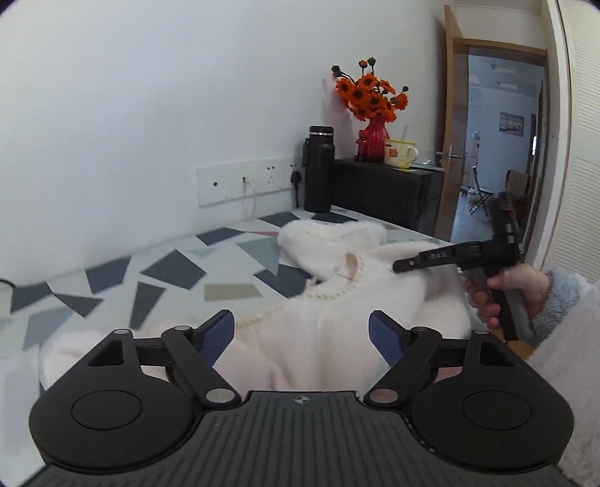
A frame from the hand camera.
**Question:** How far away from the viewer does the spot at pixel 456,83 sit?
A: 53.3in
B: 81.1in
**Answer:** A: 53.3in

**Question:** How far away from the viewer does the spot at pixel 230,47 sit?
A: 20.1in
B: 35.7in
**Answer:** A: 20.1in

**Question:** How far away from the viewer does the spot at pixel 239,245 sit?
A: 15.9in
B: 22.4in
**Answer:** B: 22.4in

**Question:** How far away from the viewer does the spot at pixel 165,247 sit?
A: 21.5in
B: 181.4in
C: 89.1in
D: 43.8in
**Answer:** A: 21.5in

